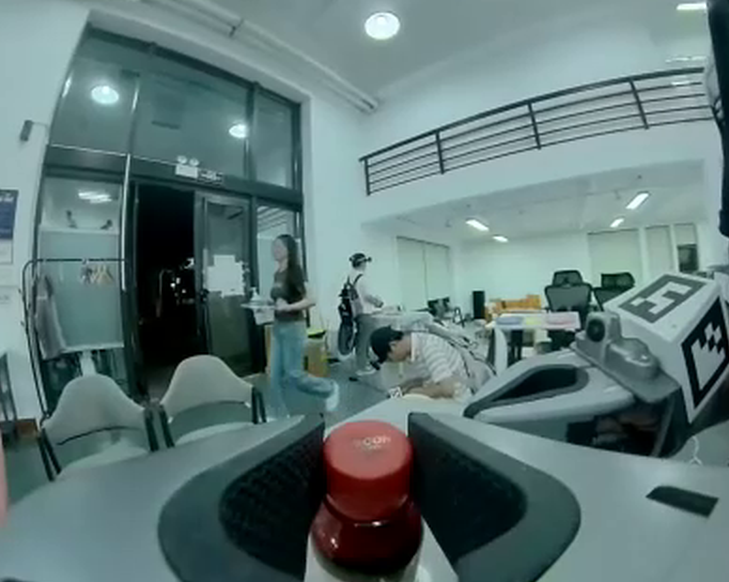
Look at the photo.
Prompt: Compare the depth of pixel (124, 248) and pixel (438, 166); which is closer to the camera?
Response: pixel (124, 248)

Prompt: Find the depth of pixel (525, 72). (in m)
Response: ~3.59 m

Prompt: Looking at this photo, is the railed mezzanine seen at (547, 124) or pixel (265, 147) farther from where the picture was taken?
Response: pixel (265, 147)

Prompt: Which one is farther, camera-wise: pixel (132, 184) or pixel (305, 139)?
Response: pixel (305, 139)

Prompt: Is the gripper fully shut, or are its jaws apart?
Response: Apart, around a red-capped object

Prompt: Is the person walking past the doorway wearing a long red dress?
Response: No, that person is wearing a dark top and blue jeans.

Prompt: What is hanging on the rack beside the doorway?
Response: Clothing and hangers

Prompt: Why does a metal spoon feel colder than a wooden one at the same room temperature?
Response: Metal conducts heat away from your hand faster than wood does.

